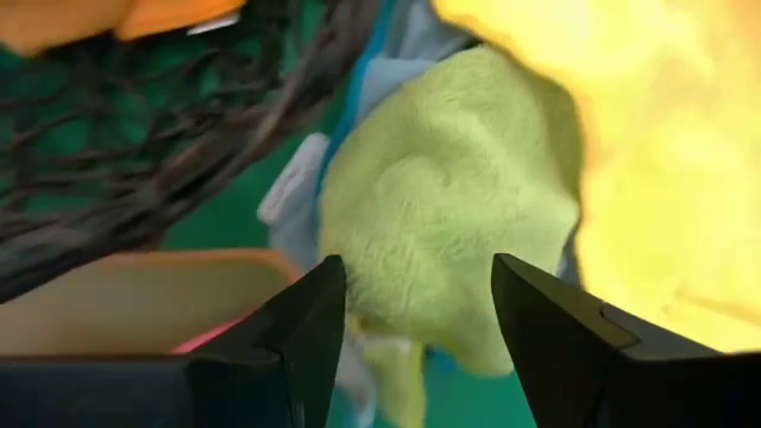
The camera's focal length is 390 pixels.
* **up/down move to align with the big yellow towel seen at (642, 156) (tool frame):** Up by 1.7 cm.
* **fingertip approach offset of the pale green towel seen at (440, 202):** 2.7 cm.
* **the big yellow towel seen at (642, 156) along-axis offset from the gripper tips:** 8.8 cm.
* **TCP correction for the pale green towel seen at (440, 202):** Right by 1.0 cm / up by 1.4 cm.
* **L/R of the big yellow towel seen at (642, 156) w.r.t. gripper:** Right.
